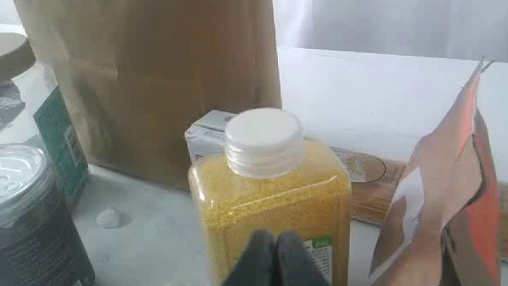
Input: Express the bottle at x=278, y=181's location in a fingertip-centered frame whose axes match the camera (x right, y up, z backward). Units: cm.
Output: 0.3, 1.6, -9.2
